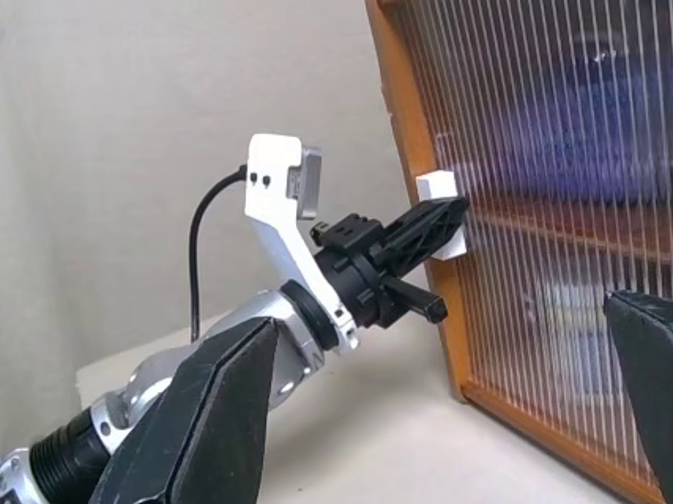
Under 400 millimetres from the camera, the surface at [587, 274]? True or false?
true
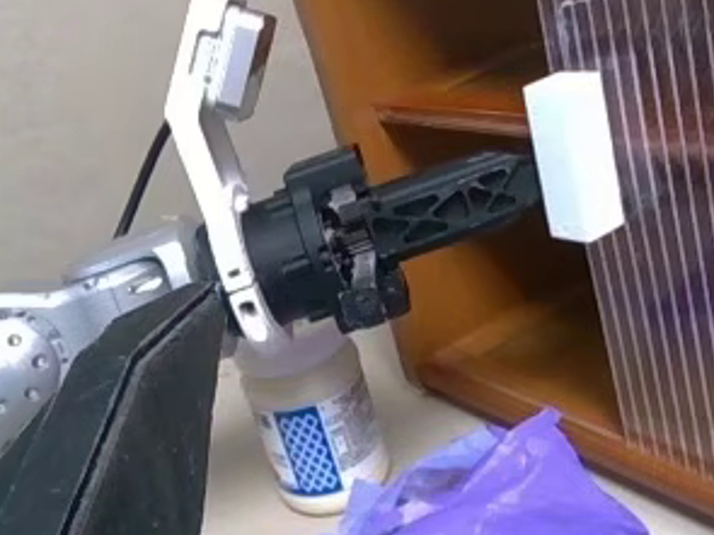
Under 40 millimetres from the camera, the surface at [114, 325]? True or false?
false
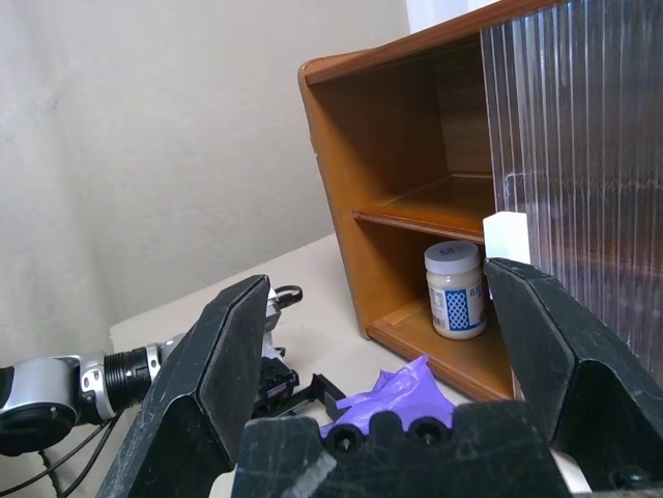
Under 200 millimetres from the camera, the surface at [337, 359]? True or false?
false
